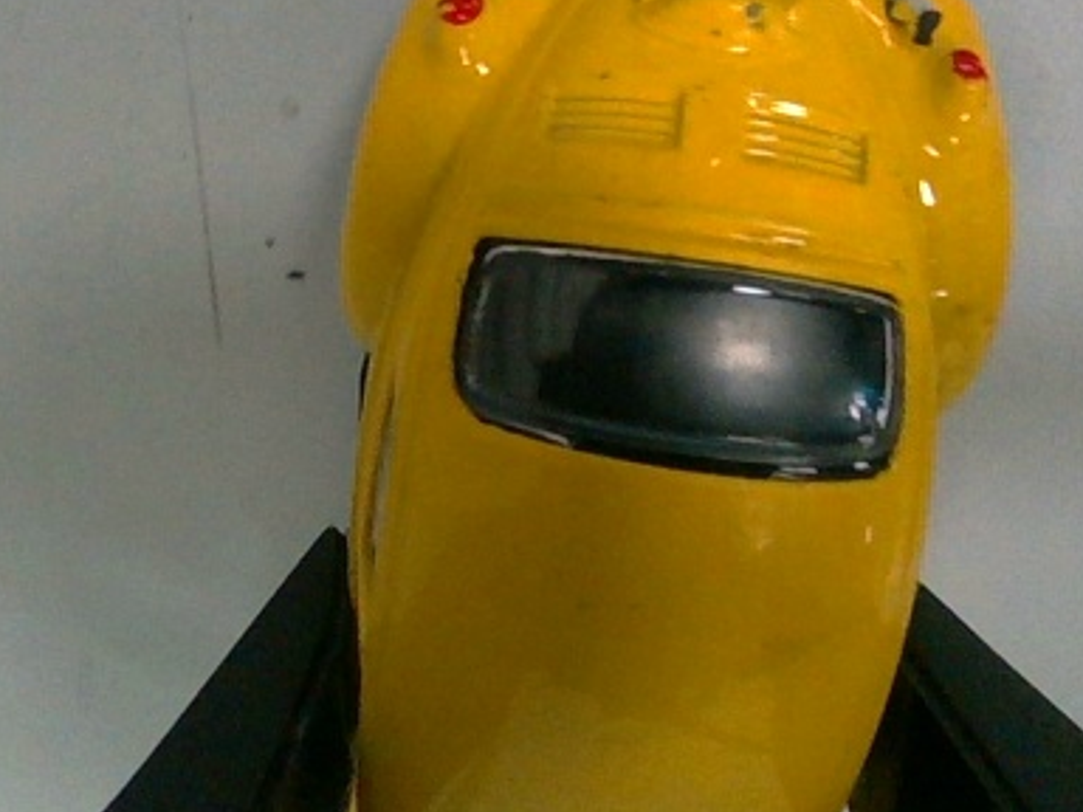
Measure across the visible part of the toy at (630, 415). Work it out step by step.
Physical size ≈ 3.8 cm
Opposite edges: (362, 415), (937, 415)
Size in the image = 937 - 362 = 575 px
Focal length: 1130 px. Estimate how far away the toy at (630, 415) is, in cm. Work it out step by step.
Depth = focal length · physical size / size in the image = 1130 · 3.8 / 575 = 7.5 cm
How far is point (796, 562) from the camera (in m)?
0.070
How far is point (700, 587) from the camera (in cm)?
7.0
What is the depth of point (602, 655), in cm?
7.1
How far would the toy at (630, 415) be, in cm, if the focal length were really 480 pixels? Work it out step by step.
Depth = focal length · physical size / size in the image = 480 · 3.8 / 575 = 3.2 cm
